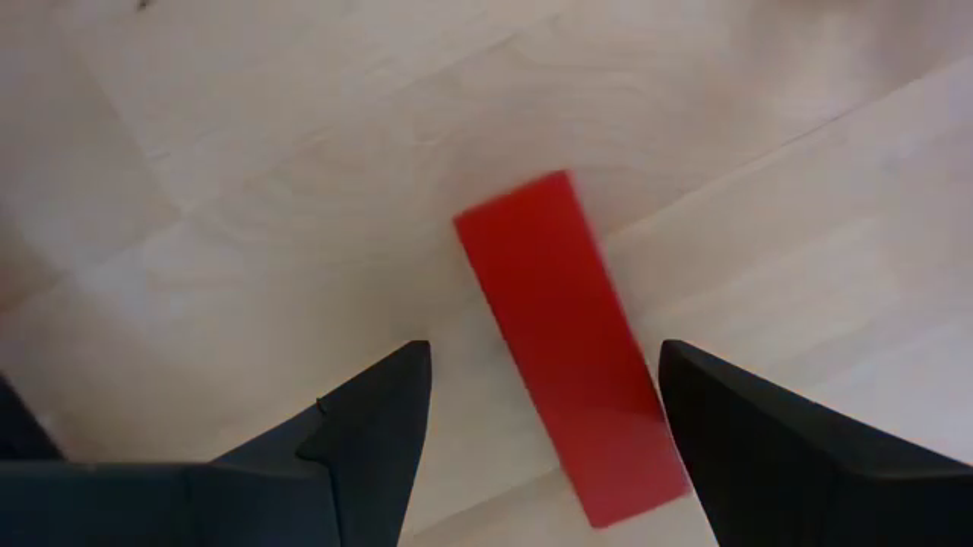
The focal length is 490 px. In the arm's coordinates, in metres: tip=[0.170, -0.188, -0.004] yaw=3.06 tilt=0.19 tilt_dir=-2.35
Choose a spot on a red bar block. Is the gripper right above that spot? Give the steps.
Red bar block: at (563, 342)
Where the gripper would land: (535, 361)
Gap right in the picture ≈ 0.007 m
Gap up in the picture ≈ 0.004 m
Picture right, in the arm's axes = (cos(yaw), sin(yaw)) = (cos(3.06), sin(3.06)) = (-0.997, 0.082)
Picture up, in the arm's axes = (-sin(yaw), cos(yaw)) = (-0.082, -0.997)
Move = gap right × picture right + gap up × picture up = 0.007 × (-0.997, 0.082) + 0.004 × (-0.082, -0.997) = (-0.007, -0.003) m
Goal = tip + move = (0.170, -0.188) + (-0.007, -0.003) = (0.163, -0.191) m
Length of the move = √((-0.007)² + (-0.003)²) = 0.008 m
Lined up (within 0.02 m)? 0.008 < 0.02, so yes
